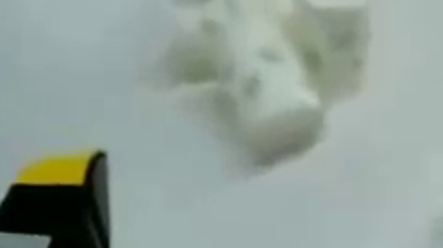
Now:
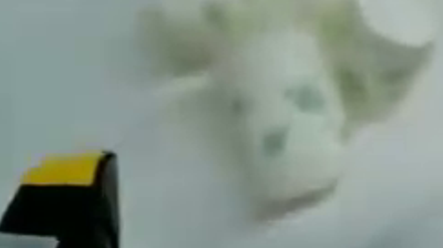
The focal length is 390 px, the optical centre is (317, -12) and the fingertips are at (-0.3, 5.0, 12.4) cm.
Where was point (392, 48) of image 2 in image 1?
[333, 16]
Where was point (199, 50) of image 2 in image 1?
[199, 63]
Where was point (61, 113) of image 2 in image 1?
[88, 118]
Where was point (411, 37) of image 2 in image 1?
[346, 3]
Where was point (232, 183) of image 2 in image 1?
[229, 146]
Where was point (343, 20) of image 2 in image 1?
[300, 14]
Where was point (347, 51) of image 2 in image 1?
[306, 36]
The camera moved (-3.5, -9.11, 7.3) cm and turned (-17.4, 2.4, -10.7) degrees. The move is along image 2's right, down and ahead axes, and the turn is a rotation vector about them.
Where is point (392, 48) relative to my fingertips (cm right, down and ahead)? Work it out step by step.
Same point in image 1: (333, 16)
Lens distortion: small
Corrected for the turn = (333, 16) rotated by (17.4, -2.4, 10.7) degrees = (322, -102)
Disparity in y = -102 - 48 = -150 px
Pixels from centre = -102 - (-12) = -90 px
Depth = (focal length * move down - pixels from centre * move ahead) / disparity = (390 * (-9.11) - (-90) * 7.3) / (-150) = (-3552.9 - (-657)) / (-150) = -2895.9 / (-150) = 19.3 cm
Right of the camera = (x - centre x) * depth / focal length = (392 - 317) * 19.3 / 390 = 3.7 cm
Down from the camera = (y - centre y) * depth / focal length = (48 - (-12)) * 19.3 / 390 = 3.0 cm
From the fingertips = (right, down, depth) - fingertips = (3.7, 3.0, 19.3) - (-0.3, 5.0, 12.4) = (4.0, -2.0, 6.9) cm
Between the fingers? no
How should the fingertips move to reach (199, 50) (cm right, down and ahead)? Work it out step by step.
Same point in image 1: (199, 63)
Lens distortion: small
Corrected for the turn = (199, 63) rotated by (17.4, -2.4, 10.7) degrees = (180, -81)
Disparity in y = -81 - 50 = -131 px
Pixels from centre = -81 - (-12) = -69 px
Depth = (focal length * move down - pixels from centre * move ahead) / disparity = (390 * (-9.11) - (-69) * 7.3) / (-131) = (-3552.9 - (-503.7)) / (-131) = -3049.2 / (-131) = 23.3 cm
Right of the camera: about -7.4 cm
Down from the camera: about 3.8 cm
From the fingertips = (right, down, depth) - fingertips = (-7.4, 3.8, 23.3) - (-0.3, 5.0, 12.4) = (-7.1, -1.2, 10.9) cm
Between the fingers? no
